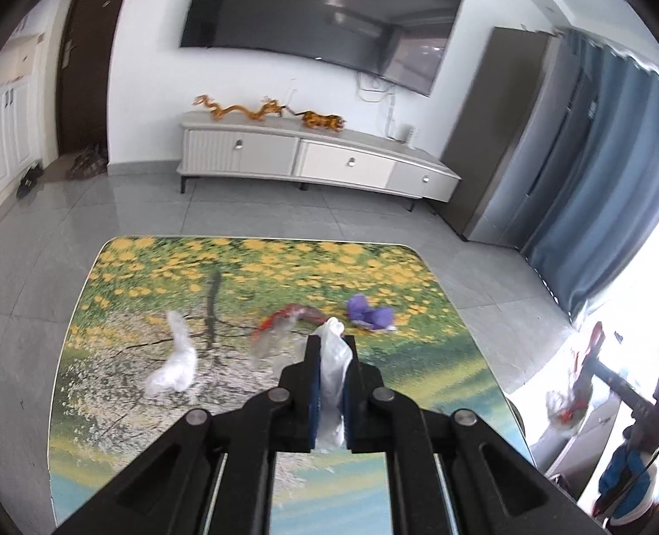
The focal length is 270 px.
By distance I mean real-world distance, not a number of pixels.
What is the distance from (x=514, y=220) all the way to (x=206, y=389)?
216.7cm

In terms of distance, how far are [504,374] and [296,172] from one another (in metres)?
1.455

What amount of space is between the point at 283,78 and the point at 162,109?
728 mm

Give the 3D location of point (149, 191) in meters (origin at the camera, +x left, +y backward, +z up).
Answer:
(1.017, -1.215, 0.435)

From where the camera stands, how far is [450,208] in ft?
5.966

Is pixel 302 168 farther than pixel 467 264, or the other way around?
pixel 467 264

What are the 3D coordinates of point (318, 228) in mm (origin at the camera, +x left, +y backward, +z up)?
(55, -1339, 198)

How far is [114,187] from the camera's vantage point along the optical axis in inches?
45.97

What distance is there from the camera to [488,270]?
155.0cm

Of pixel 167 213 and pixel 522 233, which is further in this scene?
pixel 522 233

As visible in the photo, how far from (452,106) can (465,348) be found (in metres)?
1.926

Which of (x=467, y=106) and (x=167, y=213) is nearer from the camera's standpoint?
(x=167, y=213)

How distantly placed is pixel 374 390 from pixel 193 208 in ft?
4.490

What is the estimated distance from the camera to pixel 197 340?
0.271 meters

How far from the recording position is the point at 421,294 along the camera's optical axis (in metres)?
0.433

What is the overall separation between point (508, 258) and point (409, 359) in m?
2.004

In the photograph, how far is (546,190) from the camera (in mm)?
1503

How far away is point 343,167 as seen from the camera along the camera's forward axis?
1.448 meters

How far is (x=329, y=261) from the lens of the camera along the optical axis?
1.429ft

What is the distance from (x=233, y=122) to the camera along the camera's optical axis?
3.724 ft

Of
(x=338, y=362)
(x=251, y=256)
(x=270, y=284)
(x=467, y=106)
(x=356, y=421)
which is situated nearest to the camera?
(x=356, y=421)

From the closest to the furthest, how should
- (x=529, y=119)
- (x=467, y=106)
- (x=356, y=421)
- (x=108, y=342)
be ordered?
(x=356, y=421)
(x=108, y=342)
(x=529, y=119)
(x=467, y=106)

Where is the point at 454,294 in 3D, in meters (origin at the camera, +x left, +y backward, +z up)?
(-0.632, -1.245, -0.135)
